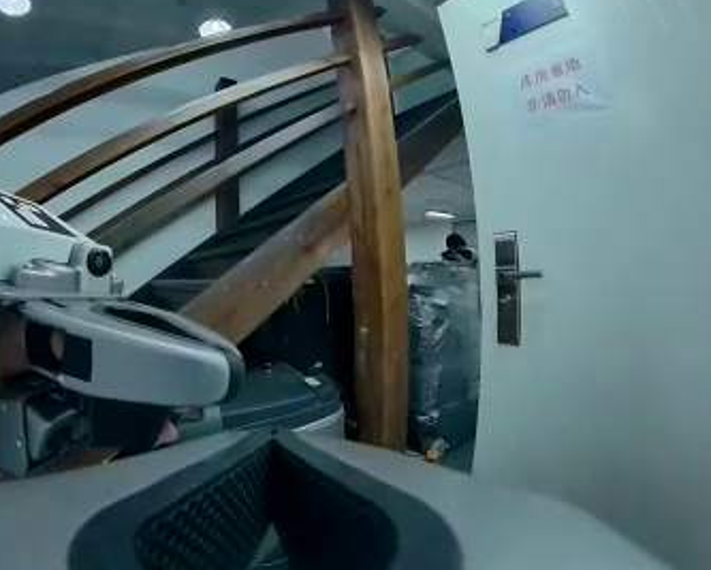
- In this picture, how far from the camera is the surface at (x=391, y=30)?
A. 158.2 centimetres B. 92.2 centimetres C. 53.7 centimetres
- A
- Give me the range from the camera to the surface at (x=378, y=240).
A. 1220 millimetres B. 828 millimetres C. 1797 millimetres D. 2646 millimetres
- A
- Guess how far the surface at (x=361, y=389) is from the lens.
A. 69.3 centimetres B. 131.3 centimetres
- B
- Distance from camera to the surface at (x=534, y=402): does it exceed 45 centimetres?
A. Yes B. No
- A
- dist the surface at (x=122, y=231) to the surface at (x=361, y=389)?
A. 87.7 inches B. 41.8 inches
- B
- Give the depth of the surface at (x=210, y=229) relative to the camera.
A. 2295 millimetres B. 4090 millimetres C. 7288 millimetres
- A
